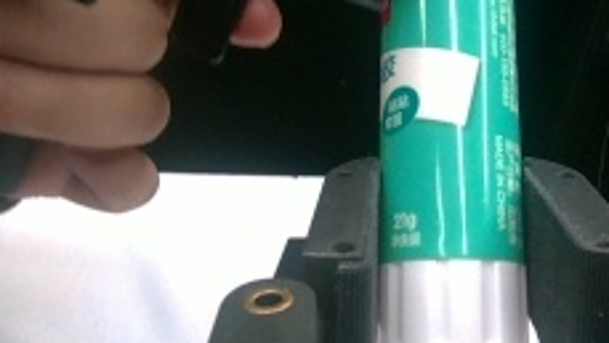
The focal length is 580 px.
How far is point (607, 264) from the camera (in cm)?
7.1
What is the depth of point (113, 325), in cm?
25.5
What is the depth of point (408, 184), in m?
0.090
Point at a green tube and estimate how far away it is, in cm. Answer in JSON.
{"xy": [450, 51], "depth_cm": 9.2}
